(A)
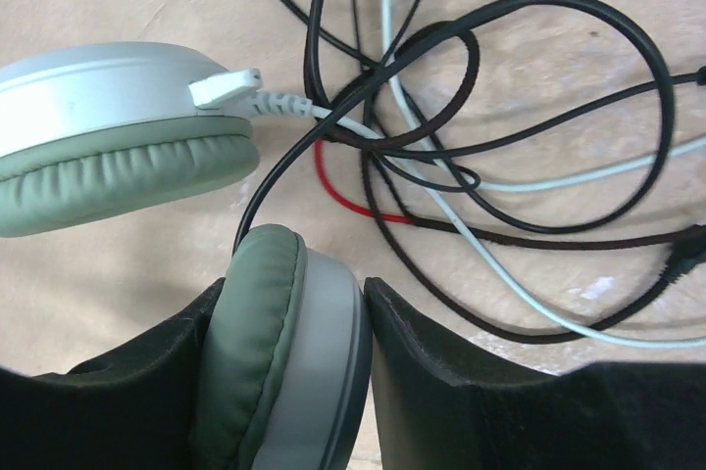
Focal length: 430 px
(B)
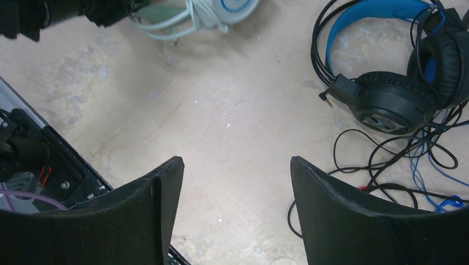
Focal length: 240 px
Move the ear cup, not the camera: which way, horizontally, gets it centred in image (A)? Right
